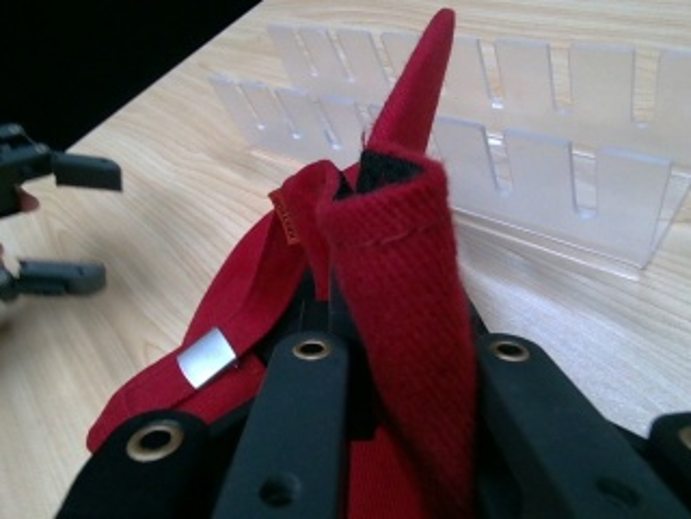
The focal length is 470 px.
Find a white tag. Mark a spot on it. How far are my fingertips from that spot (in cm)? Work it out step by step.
Where the fingertips would meet: at (381, 286), depth ~ 11.2 cm
White tag: at (210, 357), depth ~ 22.0 cm
Ahead = object depth - fingertip depth = 22.0 - 11.2 = 10.8 cm
Right of the fingertips ~ -7.2 cm
Down from the fingertips ~ 4.0 cm
Straight-line distance = sqrt(ahead**2 + right**2 + down**2) = sqrt(10.8**2 + (-7.2)**2 + 4.0**2) = 13.6 cm
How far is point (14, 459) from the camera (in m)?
0.271
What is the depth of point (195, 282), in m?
0.309
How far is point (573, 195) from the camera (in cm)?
20.8
